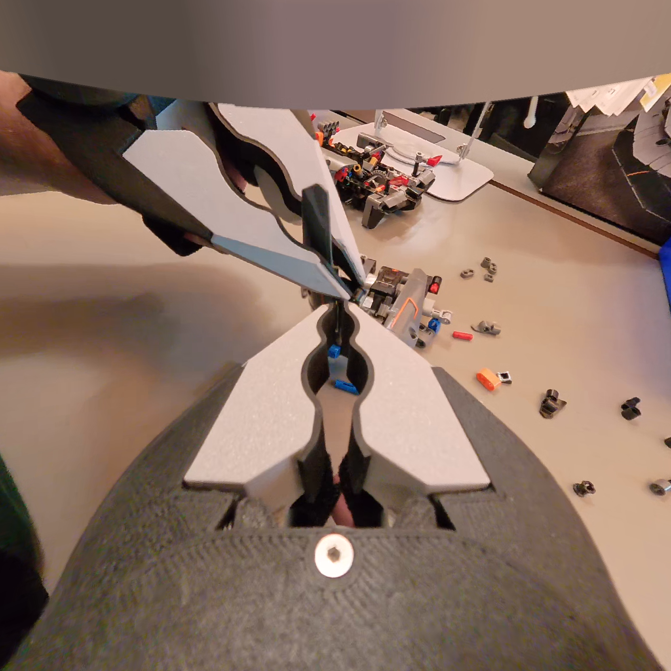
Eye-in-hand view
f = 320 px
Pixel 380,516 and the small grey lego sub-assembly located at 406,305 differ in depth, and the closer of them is pixel 380,516.
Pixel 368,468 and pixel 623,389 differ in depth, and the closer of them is pixel 368,468.
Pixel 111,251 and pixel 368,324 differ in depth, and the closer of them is pixel 368,324.
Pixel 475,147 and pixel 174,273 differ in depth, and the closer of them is pixel 174,273.
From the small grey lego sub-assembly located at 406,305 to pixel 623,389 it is 19.7 cm.
